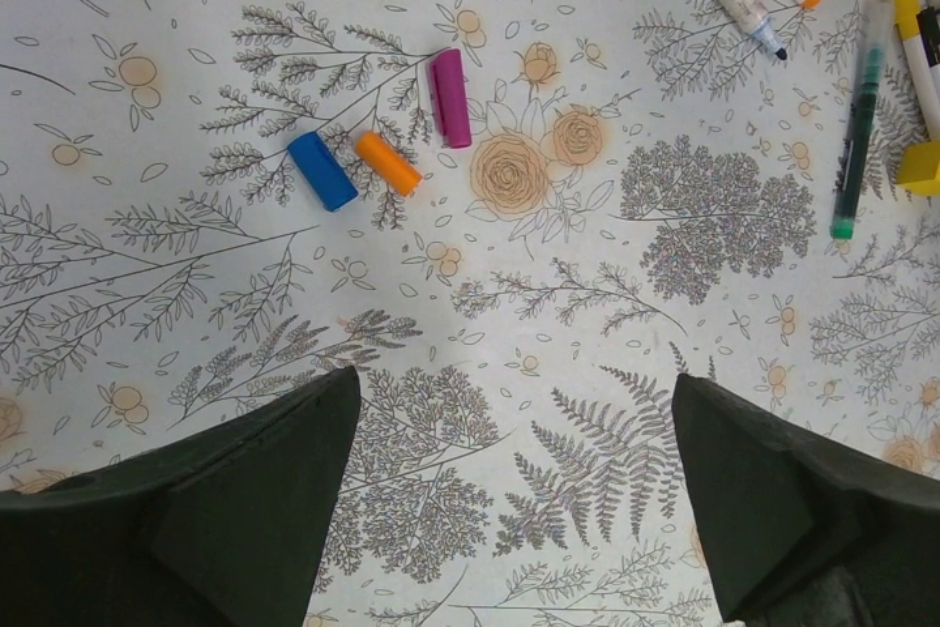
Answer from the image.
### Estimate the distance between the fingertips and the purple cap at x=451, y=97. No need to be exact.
approximately 0.16 metres

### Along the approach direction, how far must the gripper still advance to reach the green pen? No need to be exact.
approximately 0.22 metres

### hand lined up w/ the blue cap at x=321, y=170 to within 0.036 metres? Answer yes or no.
no

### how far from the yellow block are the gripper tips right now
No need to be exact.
approximately 0.33 metres

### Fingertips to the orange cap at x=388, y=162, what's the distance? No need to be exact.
approximately 0.14 metres

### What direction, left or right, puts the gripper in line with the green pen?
right

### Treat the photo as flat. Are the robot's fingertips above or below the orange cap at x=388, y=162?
below

